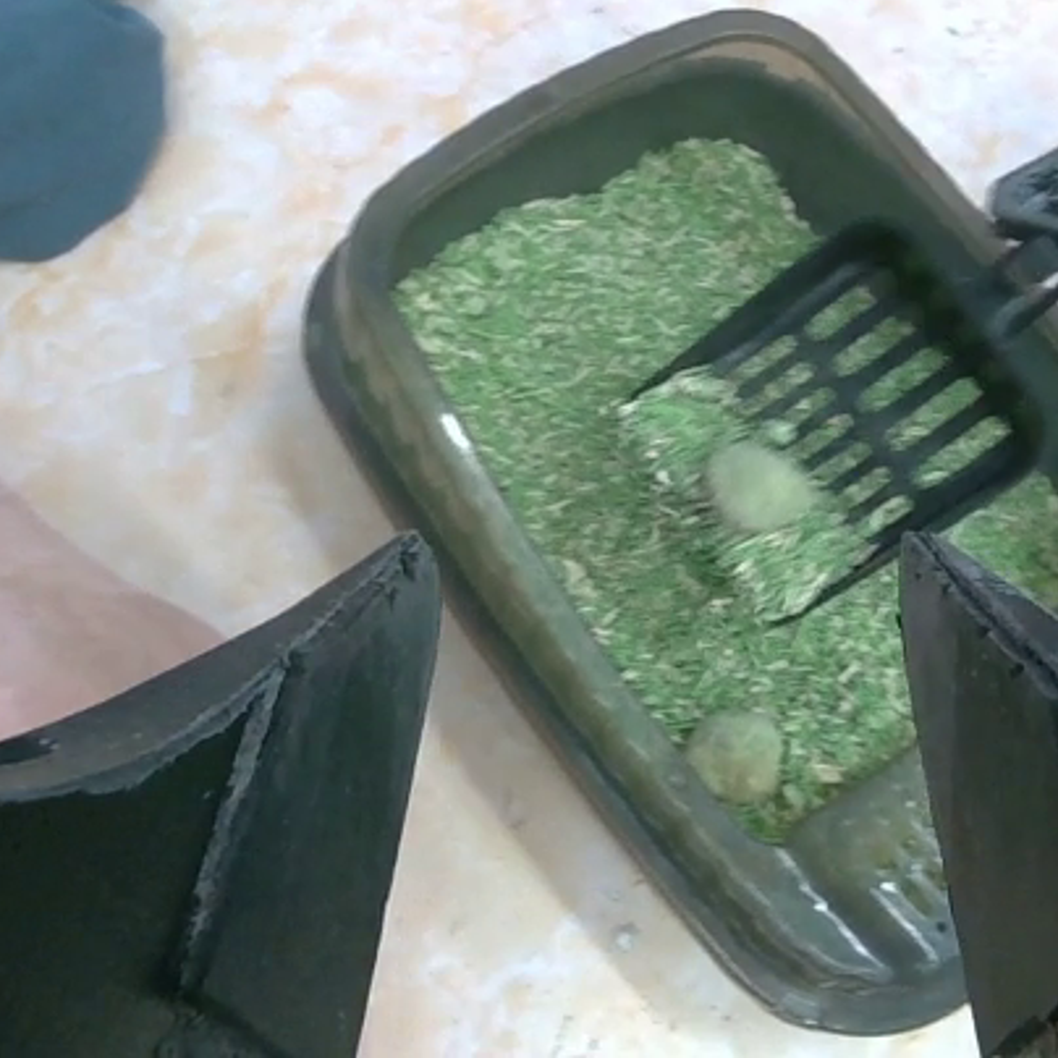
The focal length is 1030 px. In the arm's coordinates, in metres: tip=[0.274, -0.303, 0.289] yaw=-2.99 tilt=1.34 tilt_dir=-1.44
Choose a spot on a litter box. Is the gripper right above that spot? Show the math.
Litter box: pixel (826, 920)
Where the gripper would land: (624, 765)
Gap right in the image ≈ 0.062 m
Gap up in the image ≈ -0.043 m
Image right, in the arm's axes = (cos(yaw), sin(yaw)) = (cos(-2.99), sin(-2.99)) = (-0.989, -0.151)
Image up, in the arm's axes = (-sin(yaw), cos(yaw)) = (0.151, -0.989)
Move = gap right × image right + gap up × image up = 0.062 × (-0.989, -0.151) + (-0.043) × (0.151, -0.989) = (-0.068, 0.033) m
Goal = tip + move = (0.274, -0.303) + (-0.068, 0.033) = (0.206, -0.270) m
Distance to move = √((-0.068)² + 0.033²) = 0.076 m
Lined up (within 0.02 m)? 0.076 ≥ 0.02, so no
